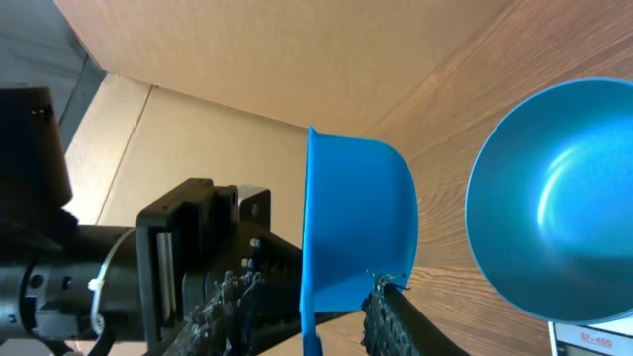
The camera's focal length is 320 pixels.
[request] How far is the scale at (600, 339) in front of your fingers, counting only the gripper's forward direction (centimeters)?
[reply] Still 10.3cm.
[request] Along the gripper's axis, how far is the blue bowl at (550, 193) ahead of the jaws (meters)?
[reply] Approx. 0.185m.
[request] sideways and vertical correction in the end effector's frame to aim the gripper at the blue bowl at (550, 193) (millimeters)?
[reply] Go 212mm right and 62mm down.
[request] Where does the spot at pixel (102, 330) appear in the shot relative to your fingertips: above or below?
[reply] The spot at pixel (102, 330) appears below the fingertips in the shot.
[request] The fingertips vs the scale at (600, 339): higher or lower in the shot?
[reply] In the shot, the fingertips appear higher than the scale at (600, 339).
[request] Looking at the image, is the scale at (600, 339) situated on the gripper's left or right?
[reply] Should be right.
